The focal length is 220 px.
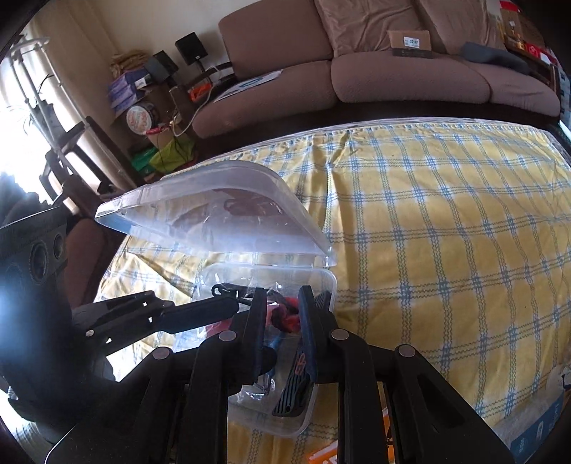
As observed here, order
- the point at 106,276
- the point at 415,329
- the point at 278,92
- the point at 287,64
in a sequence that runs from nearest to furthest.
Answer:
the point at 415,329 < the point at 106,276 < the point at 278,92 < the point at 287,64

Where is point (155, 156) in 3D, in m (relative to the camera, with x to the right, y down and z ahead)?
(-0.692, -0.448, 1.019)

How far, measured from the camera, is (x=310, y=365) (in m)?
0.069

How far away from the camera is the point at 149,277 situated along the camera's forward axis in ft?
0.718

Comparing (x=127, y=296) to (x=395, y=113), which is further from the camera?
(x=395, y=113)

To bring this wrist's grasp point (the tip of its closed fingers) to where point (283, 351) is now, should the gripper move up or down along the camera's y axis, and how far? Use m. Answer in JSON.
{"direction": "down", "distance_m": 0.035}

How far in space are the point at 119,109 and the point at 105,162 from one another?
1.479 feet

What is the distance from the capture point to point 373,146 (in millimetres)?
226

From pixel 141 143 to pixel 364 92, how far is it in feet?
5.004

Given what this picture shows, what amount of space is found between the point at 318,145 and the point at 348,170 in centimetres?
7.2

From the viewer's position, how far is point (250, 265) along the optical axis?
6.87 inches

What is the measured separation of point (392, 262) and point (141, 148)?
5.866 ft

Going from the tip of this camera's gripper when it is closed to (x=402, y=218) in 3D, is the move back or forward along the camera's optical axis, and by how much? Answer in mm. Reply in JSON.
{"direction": "forward", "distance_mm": 31}

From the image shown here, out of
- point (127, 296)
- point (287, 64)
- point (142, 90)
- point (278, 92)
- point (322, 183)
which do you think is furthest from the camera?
point (142, 90)

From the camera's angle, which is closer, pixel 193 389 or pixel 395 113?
pixel 193 389

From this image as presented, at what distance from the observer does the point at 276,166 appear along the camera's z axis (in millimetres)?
265

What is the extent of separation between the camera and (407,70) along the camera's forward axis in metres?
0.479

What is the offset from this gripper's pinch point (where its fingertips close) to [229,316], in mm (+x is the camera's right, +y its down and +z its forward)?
(-36, 18, 13)

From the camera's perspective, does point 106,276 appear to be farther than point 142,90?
No

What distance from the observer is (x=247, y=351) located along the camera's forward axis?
72 millimetres

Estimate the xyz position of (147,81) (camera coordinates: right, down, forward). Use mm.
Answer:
(-911, -1069, 1017)

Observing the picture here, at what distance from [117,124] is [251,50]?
1.113 meters

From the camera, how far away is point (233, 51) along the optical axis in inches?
38.00

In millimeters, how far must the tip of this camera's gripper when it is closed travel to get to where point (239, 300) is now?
35

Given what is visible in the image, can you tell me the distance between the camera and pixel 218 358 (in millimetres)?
64

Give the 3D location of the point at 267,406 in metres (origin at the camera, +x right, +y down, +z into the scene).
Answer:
(-0.008, 0.105, 0.107)

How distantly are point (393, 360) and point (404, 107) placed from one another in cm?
80.4
